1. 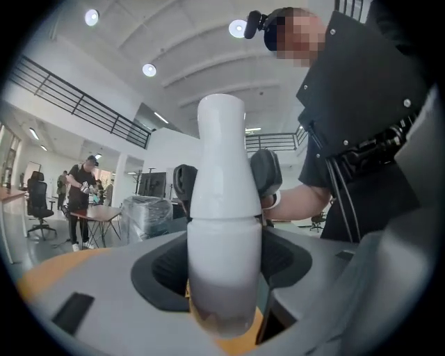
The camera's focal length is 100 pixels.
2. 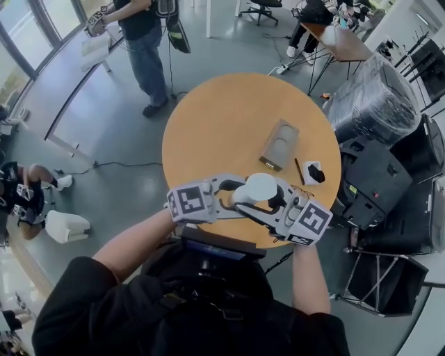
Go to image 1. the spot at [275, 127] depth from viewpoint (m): 8.40
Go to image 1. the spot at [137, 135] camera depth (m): 4.68
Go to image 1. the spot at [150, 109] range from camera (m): 5.59
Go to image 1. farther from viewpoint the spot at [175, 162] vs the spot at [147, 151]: spot at [147, 151]
